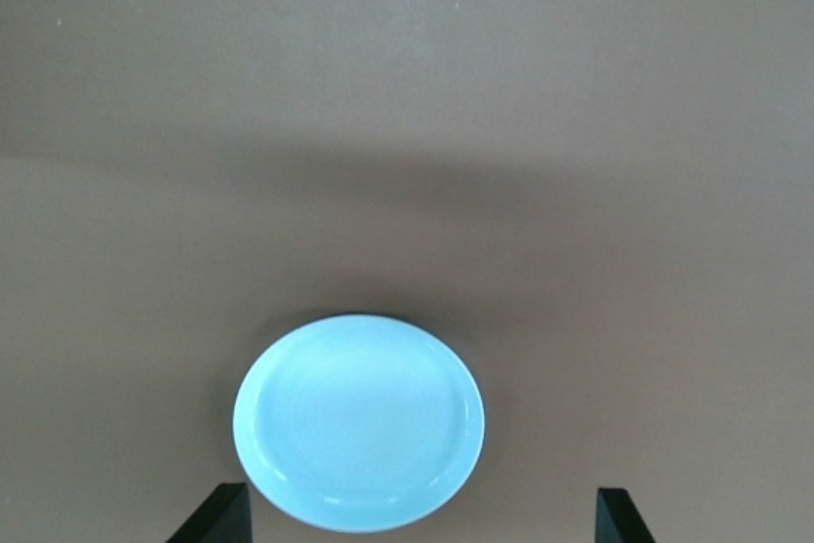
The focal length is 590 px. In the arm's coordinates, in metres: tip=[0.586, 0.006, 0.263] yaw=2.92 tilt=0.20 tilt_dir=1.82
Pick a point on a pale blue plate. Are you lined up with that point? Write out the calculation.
Pale blue plate: at (361, 414)
Spot straight below the gripper: (414, 264)
Error right in the image ≈ -0.044 m
Error up in the image ≈ -0.118 m
Image right, in the arm's axes = (cos(yaw), sin(yaw)) = (cos(2.92), sin(2.92)) = (-0.976, 0.220)
Image up, in the arm's axes = (-sin(yaw), cos(yaw)) = (-0.220, -0.976)
Move = error right × image right + error up × image up = -0.044 × (-0.976, 0.220) + (-0.118) × (-0.220, -0.976) = (0.069, 0.105) m
Goal = tip + move = (0.586, 0.006) + (0.069, 0.105) = (0.655, 0.111) m
Distance to move = √(0.069² + 0.105²) = 0.126 m
Lined up (within 0.02 m)? 0.126 ≥ 0.02, so no
